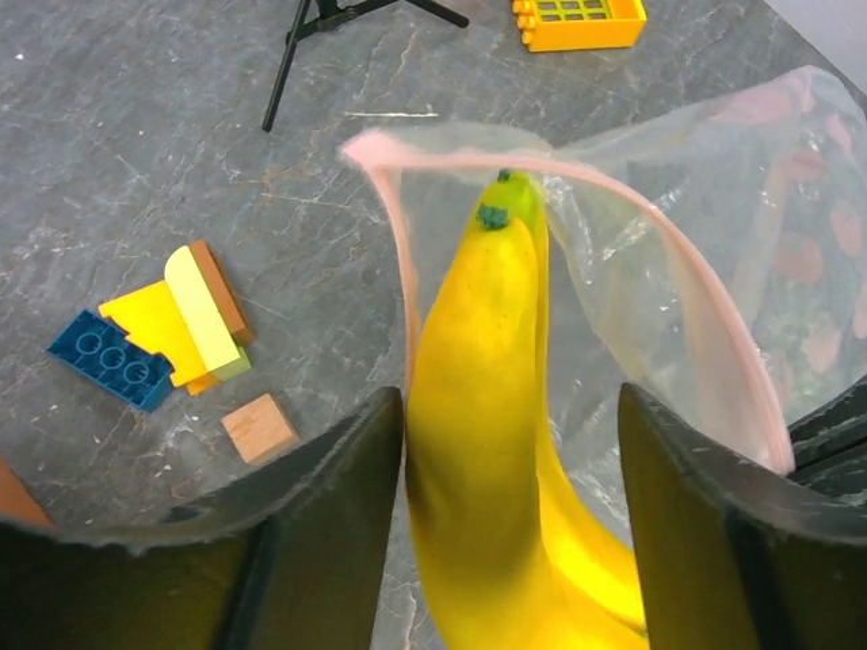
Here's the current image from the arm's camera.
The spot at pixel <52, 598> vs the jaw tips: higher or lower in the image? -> Lower.
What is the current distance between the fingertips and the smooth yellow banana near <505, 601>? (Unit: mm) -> Approximately 48 mm.
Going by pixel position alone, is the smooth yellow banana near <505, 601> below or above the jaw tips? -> Below.
